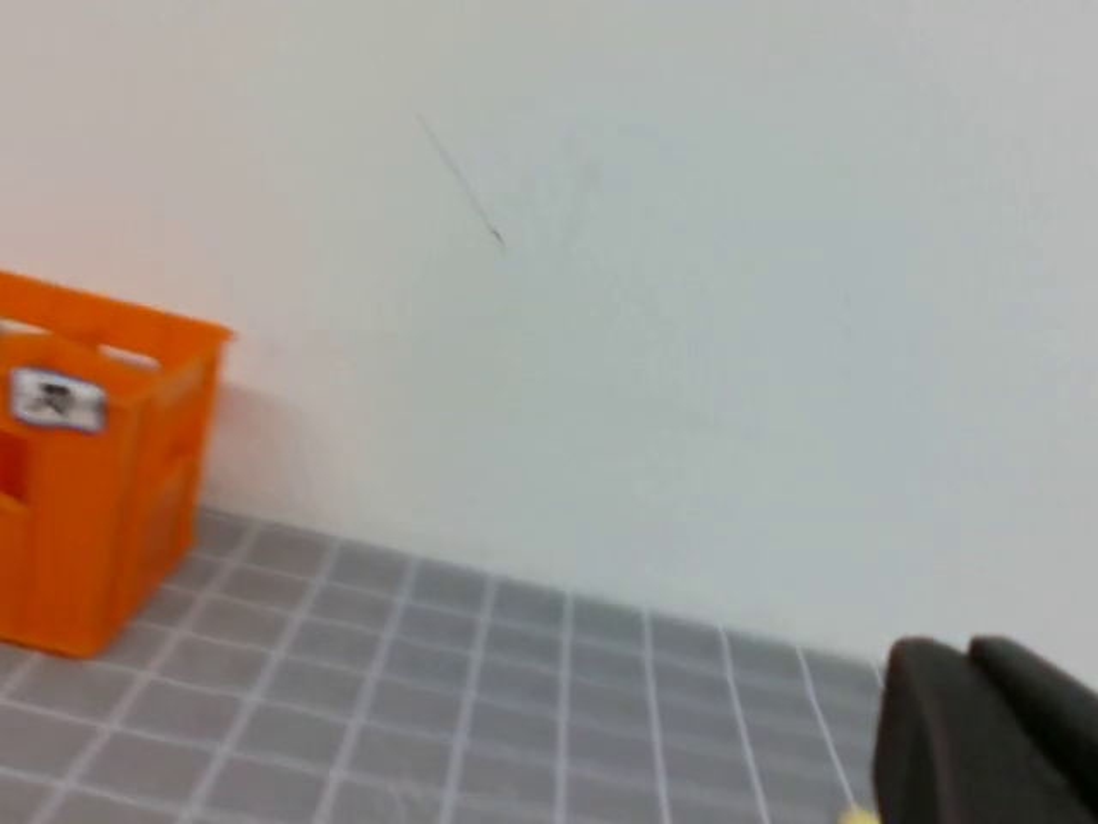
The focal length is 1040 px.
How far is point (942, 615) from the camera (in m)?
0.64
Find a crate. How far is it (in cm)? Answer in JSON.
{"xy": [86, 498], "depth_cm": 44.4}
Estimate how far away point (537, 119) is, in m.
0.55
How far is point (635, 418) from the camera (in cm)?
60.4
